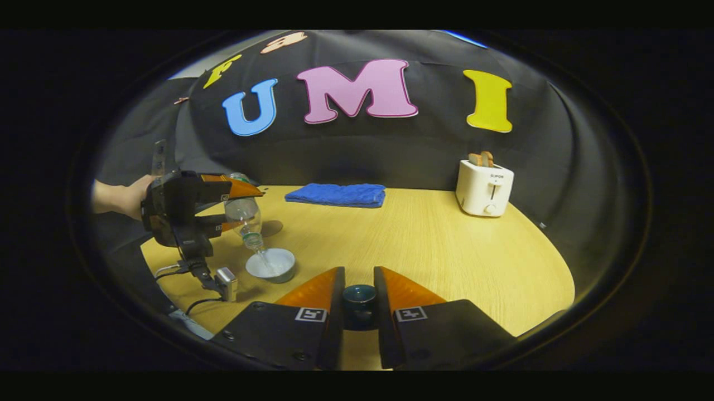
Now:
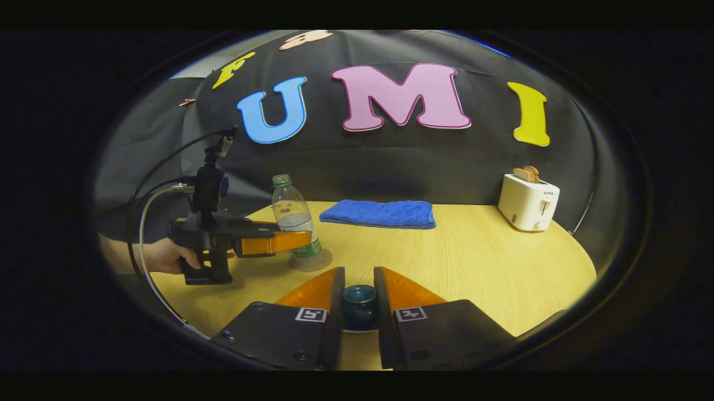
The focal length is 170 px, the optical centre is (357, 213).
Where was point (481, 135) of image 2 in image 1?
[431, 122]
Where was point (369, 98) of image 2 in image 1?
[325, 95]
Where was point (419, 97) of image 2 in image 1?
[369, 91]
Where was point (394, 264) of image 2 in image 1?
[328, 233]
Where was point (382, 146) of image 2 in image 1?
[339, 135]
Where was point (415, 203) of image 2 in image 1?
[370, 186]
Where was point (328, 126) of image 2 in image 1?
[293, 119]
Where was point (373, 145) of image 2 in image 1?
[331, 134]
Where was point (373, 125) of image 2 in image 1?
[328, 118]
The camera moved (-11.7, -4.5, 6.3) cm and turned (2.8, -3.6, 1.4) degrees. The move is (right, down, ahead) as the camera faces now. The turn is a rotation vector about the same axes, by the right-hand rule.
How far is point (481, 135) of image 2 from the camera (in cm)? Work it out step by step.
Same point in image 1: (431, 122)
Lens distortion: too large to triangulate
Depth by eye ≈ 32.7 cm
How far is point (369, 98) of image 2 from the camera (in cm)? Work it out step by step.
Same point in image 1: (325, 95)
Lens distortion: too large to triangulate
Depth by eye ≈ 34.7 cm
